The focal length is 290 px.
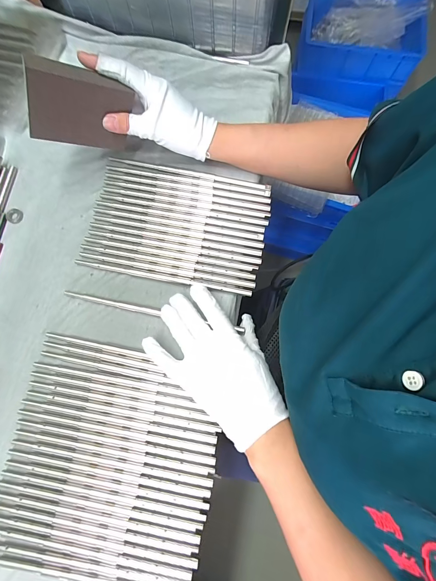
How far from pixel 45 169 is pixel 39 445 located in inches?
13.10

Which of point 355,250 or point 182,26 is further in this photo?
point 182,26

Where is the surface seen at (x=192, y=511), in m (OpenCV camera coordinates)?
(-0.025, 0.217, 0.285)

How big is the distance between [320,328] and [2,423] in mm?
342

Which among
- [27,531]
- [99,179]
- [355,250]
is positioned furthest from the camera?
[99,179]

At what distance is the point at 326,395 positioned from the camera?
0.21 m

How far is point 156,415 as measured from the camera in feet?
1.00

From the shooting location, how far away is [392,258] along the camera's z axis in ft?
0.61

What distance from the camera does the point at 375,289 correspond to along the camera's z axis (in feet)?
0.61

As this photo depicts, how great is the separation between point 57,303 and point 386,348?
0.34m

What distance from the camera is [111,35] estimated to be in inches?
15.70

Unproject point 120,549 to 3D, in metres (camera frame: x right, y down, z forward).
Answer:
(-0.094, 0.250, 0.278)

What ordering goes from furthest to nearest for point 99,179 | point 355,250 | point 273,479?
point 99,179, point 273,479, point 355,250

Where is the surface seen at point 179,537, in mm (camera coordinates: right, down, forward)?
(-37, 239, 279)

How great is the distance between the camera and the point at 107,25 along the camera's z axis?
1.333 ft

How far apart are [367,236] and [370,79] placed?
46.12 inches

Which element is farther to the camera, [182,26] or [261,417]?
[182,26]

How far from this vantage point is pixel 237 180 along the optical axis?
0.36 meters

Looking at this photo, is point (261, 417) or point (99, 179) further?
point (99, 179)

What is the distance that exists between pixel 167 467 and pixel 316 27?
144.2cm

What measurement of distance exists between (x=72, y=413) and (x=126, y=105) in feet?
1.09

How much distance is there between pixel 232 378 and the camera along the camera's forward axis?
0.947ft

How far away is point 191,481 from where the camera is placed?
0.954 feet
